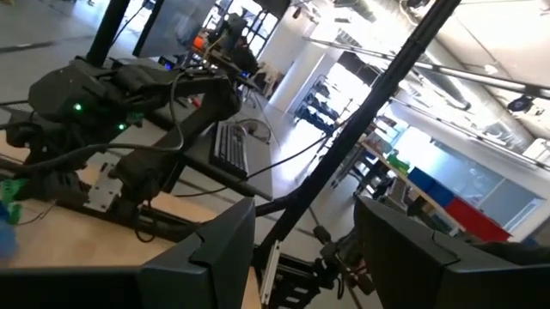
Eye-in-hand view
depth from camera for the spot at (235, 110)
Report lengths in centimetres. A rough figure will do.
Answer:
65
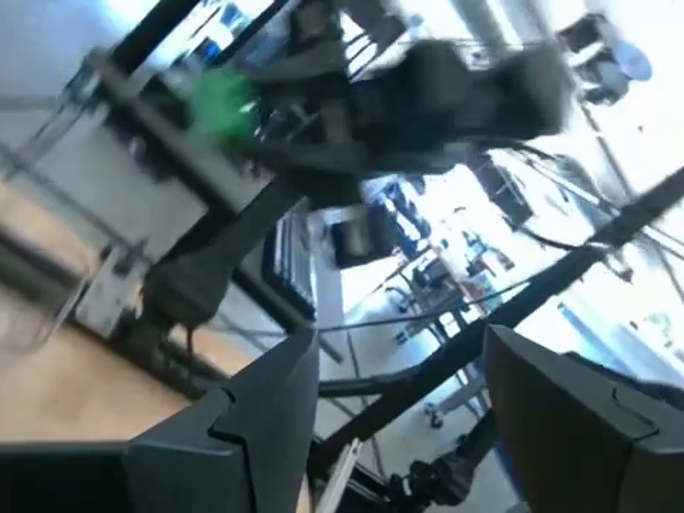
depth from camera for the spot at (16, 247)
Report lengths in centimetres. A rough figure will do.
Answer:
57
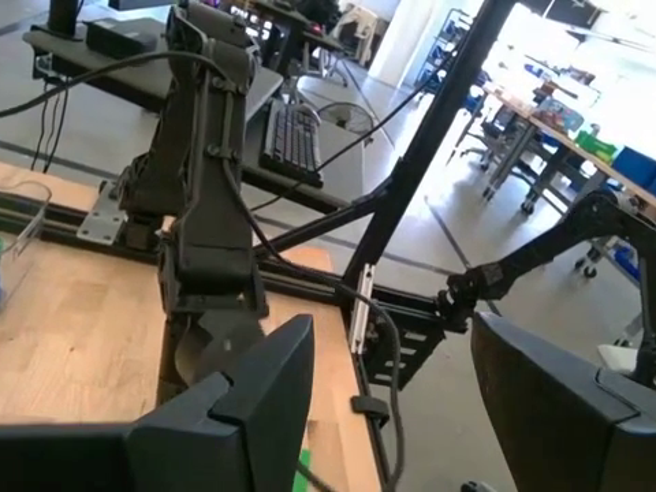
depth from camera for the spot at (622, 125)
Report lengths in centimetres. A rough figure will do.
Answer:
487
